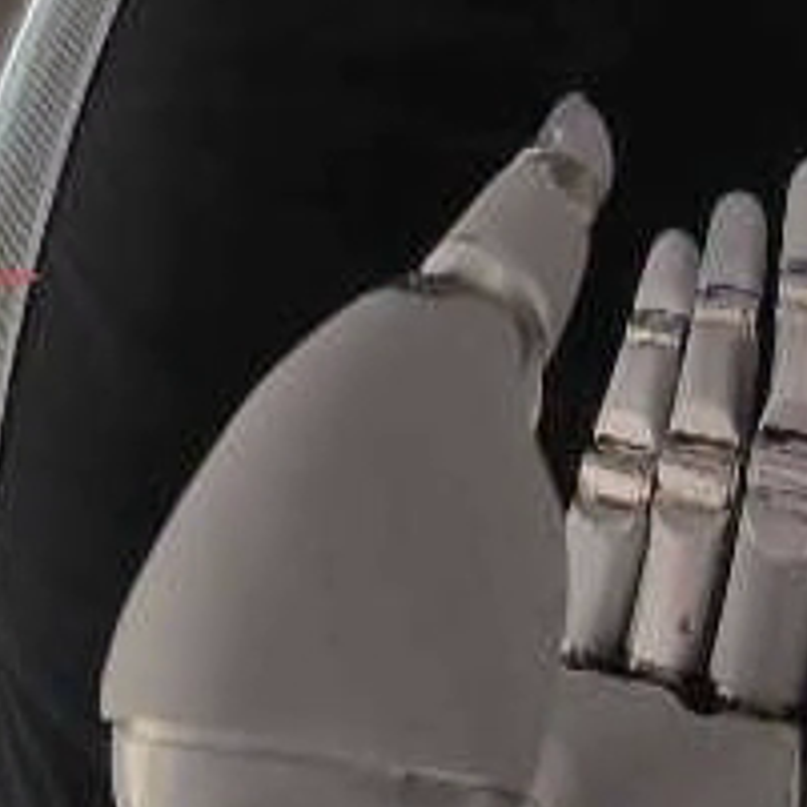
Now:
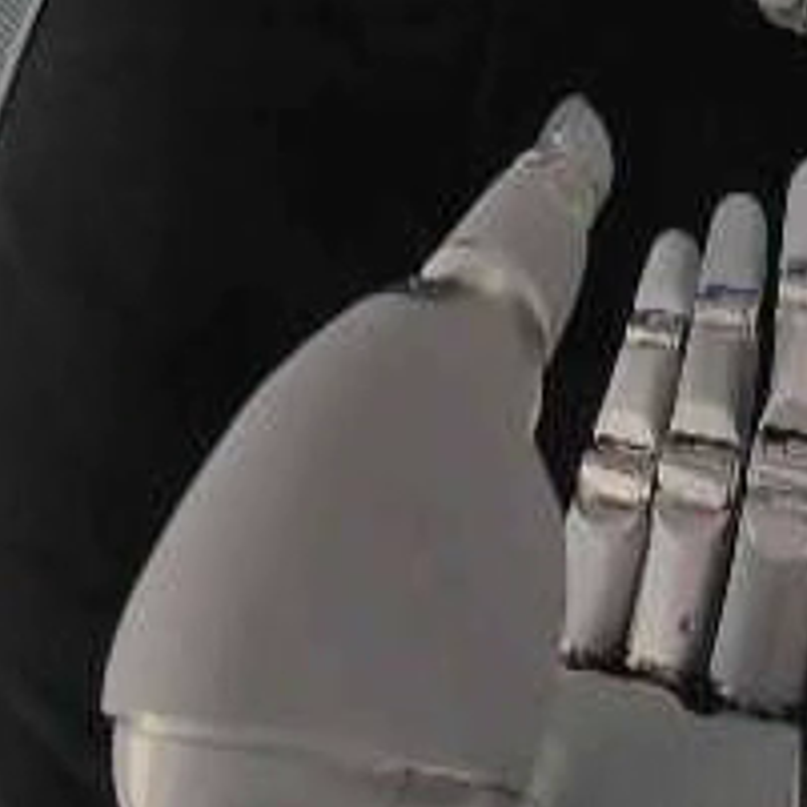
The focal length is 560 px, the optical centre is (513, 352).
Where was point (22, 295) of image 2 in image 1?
[92, 358]
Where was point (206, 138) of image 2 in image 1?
[278, 193]
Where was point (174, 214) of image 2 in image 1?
[250, 272]
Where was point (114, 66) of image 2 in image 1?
[175, 124]
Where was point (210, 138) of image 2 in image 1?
[282, 193]
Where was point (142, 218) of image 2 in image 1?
[216, 277]
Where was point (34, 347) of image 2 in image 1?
[108, 410]
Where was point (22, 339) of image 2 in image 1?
[95, 402]
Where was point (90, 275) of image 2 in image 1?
[164, 335]
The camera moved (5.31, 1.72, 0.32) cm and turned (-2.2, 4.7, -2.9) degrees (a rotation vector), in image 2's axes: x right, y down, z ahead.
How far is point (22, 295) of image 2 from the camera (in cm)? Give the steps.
Same point in image 1: (92, 358)
Lens distortion: too large to triangulate
Estimated depth ≈ 67.8 cm
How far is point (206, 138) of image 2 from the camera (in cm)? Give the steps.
Same point in image 1: (278, 193)
Lens distortion: too large to triangulate
Estimated depth ≈ 72.0 cm
